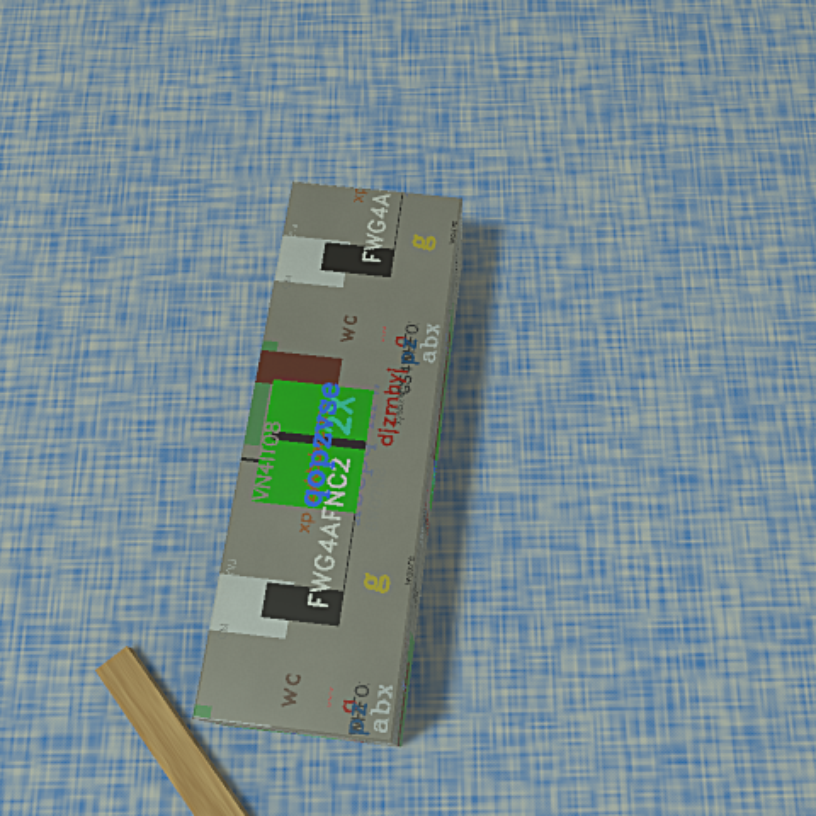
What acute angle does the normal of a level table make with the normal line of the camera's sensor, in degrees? 19
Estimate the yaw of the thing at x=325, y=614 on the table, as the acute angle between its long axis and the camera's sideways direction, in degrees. 83
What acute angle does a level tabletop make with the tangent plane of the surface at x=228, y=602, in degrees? 0
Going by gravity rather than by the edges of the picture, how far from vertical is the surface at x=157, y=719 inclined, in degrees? 90
